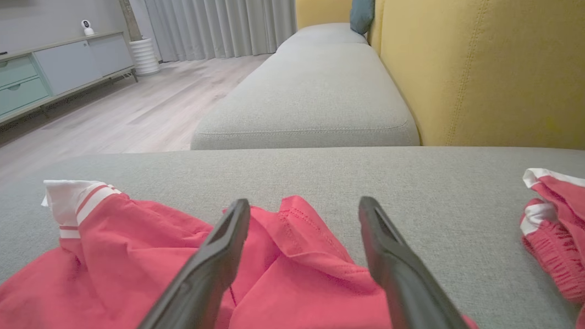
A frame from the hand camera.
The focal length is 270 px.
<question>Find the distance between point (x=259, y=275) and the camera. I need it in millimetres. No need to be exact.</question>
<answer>approximately 173 millimetres</answer>
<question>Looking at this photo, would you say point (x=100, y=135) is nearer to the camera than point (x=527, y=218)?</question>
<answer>no</answer>
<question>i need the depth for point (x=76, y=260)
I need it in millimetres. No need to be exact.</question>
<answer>approximately 239 millimetres</answer>
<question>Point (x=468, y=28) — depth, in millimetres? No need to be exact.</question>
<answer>approximately 454 millimetres</answer>
